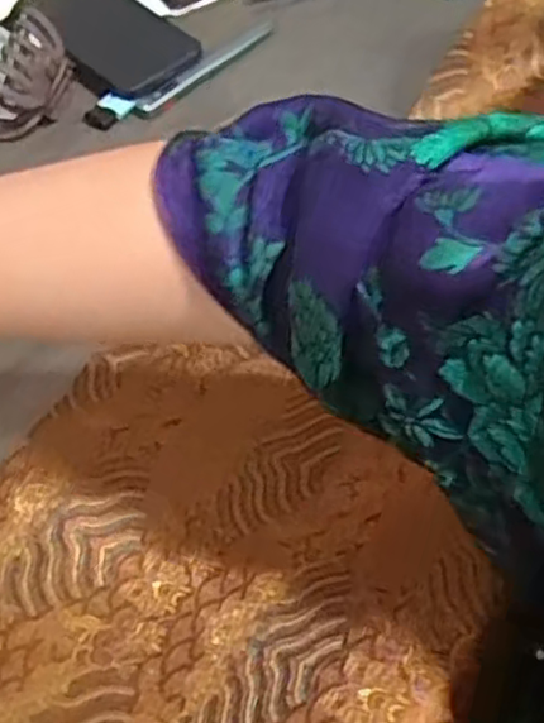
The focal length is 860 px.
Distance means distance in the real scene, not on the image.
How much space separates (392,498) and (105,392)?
185 mm

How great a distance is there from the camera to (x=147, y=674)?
412 mm

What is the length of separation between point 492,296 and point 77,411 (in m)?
0.31

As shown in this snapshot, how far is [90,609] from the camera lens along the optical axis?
1.439ft

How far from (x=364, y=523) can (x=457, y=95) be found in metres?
0.33

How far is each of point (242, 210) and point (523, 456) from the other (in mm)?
126

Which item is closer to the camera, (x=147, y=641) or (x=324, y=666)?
(x=324, y=666)

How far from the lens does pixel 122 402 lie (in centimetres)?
50.2

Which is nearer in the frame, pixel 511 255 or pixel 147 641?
pixel 511 255

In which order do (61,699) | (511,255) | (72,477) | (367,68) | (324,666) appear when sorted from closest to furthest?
(511,255)
(324,666)
(61,699)
(72,477)
(367,68)

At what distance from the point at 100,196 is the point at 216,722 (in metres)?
0.23

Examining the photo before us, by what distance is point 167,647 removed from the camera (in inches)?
16.50

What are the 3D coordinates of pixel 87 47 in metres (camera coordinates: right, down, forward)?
(-0.147, -0.251, 0.676)

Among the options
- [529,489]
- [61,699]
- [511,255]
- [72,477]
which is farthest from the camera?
[72,477]

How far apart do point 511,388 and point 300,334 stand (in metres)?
0.07

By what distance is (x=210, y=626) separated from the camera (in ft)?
1.38

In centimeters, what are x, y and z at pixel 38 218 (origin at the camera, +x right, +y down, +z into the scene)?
(-8.8, -5.4, 32.2)

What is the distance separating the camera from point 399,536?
0.40 metres

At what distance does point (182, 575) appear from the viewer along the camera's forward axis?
44.2cm

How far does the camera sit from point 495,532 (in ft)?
1.07

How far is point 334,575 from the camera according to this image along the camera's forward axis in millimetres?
409

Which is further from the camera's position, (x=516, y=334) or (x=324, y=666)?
(x=324, y=666)

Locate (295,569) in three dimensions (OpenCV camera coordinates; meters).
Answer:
(0.011, 0.102, 0.421)
